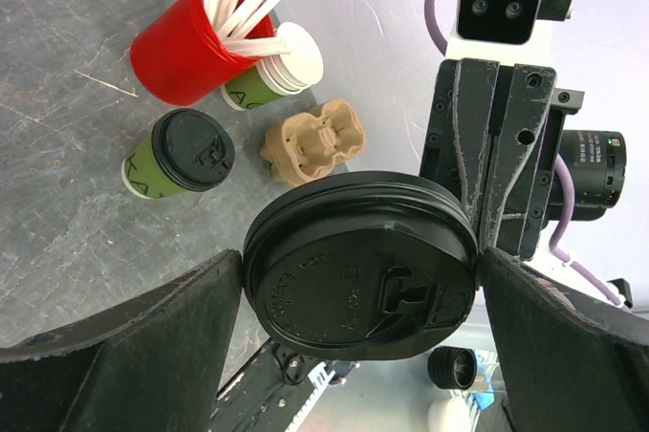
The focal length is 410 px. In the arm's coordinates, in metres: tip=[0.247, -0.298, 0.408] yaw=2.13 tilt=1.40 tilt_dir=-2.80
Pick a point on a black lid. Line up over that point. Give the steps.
Black lid: at (360, 249)
Going straight down, the gripper lands at: (23, 335)
Offset right in the image ≈ -0.017 m, ignoring height (the point only appears right of the landing spot because of the viewpoint)
Offset up in the image ≈ -0.004 m
Image right, in the arm's axes = (cos(yaw), sin(yaw)) = (cos(2.13), sin(2.13)) = (-0.531, 0.848)
Image up, in the arm's axes = (-sin(yaw), cos(yaw)) = (-0.848, -0.531)
Move = offset right × image right + offset up × image up = -0.017 × (-0.531, 0.848) + (-0.004) × (-0.848, -0.531) = (0.012, -0.012) m
Target = tip + move = (0.247, -0.298) + (0.012, -0.012) = (0.259, -0.310) m
Distance to move = √(0.012² + (-0.012)²) = 0.017 m
Lined up before the move (within 0.02 m)? 0.017 < 0.02, so yes
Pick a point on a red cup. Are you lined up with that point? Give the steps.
Red cup: at (183, 63)
Going straight down, the gripper lands at: (23, 335)
Offset right in the image ≈ 0.050 m
Offset up in the image ≈ 0.305 m
Image right, in the arm's axes = (cos(yaw), sin(yaw)) = (cos(2.13), sin(2.13)) = (-0.531, 0.848)
Image up, in the arm's axes = (-sin(yaw), cos(yaw)) = (-0.848, -0.531)
Move = offset right × image right + offset up × image up = 0.050 × (-0.531, 0.848) + 0.305 × (-0.848, -0.531) = (-0.285, -0.120) m
Target = tip + move = (0.247, -0.298) + (-0.285, -0.120) = (-0.038, -0.418) m
Distance to move = √((-0.285)² + (-0.120)²) = 0.309 m
Lined up (within 0.02 m)? 0.309 ≥ 0.02, so no
